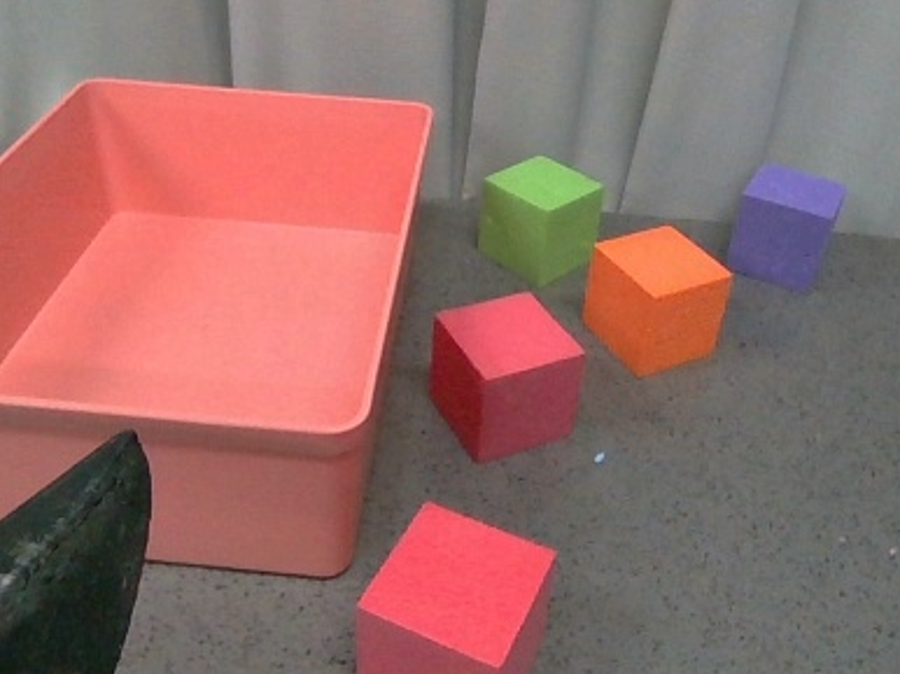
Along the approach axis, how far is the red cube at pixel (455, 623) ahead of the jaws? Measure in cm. 15.5 centimetres along the approach axis.
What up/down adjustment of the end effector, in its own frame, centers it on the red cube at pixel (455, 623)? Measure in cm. Go 20.5 centimetres down.
